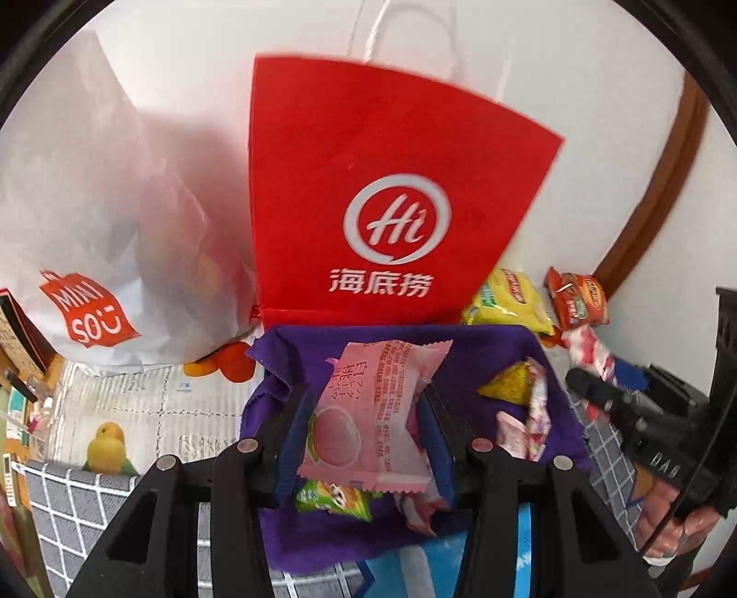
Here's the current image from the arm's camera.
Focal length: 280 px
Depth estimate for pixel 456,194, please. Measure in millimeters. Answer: Estimated at 194 mm.
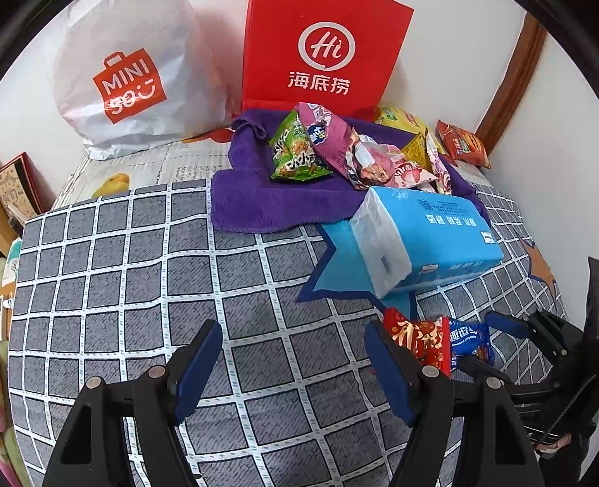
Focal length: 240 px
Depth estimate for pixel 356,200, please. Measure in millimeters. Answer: Estimated at 219 mm.
